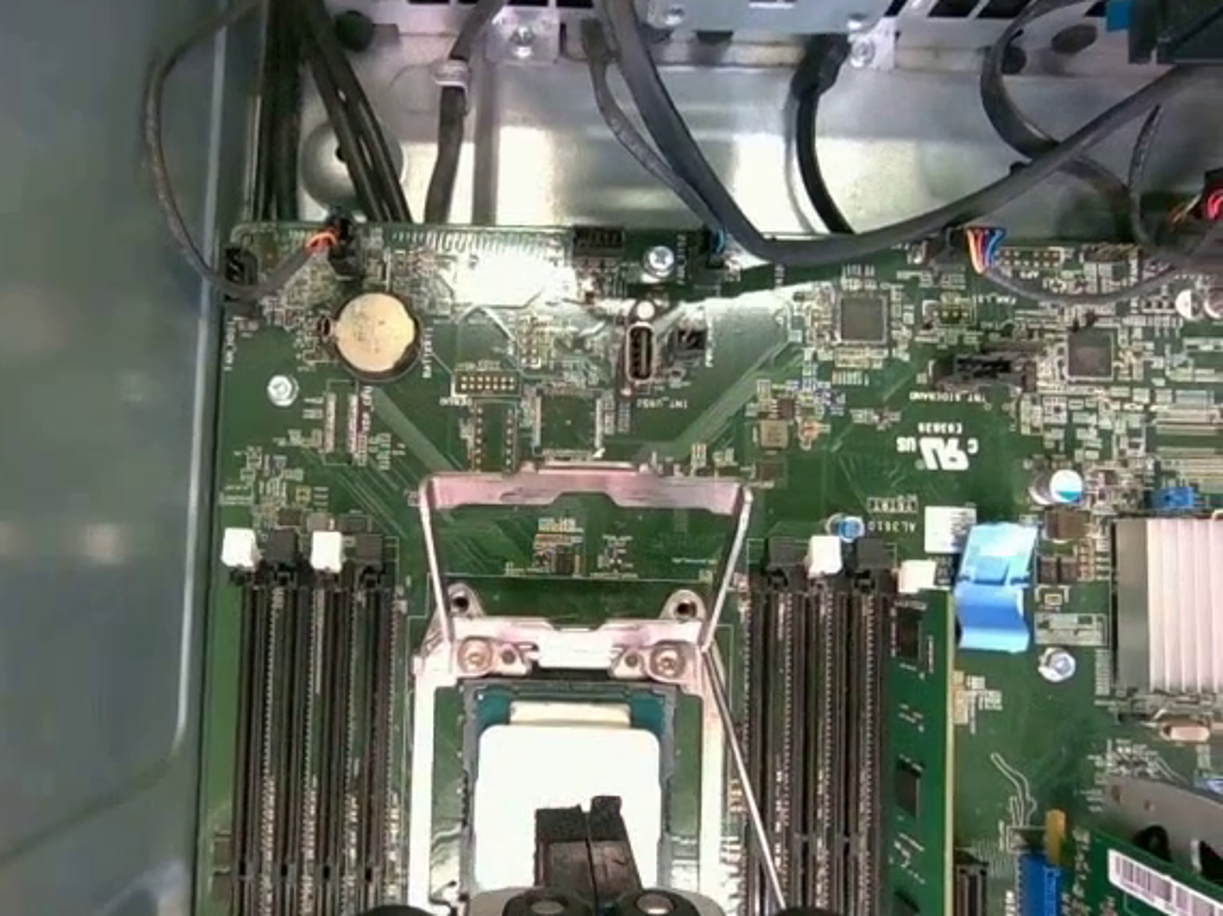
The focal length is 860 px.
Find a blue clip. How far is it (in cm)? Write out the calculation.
Pixel: (996, 560)
Endpoints: (989, 648), (999, 524)
Apparent size = √((999 - 989)² + (648 - 524)²) = 124 px
Actual size ≈ 3.0 cm
Depth = focal length × actual size / apparent size = 860 × 3.0 / 124 = 20.8 cm
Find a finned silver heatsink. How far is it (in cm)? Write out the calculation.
Pixel: (1168, 563)
Endpoints: (1169, 520), (1169, 691)
Apparent size = 691 - 520 = 171 px
Actual size ≈ 4.0 cm
Depth = focal length × actual size / apparent size = 860 × 4.0 / 171 = 20.1 cm
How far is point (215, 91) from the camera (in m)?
0.210
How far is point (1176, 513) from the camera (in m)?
0.210
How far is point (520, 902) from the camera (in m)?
0.108
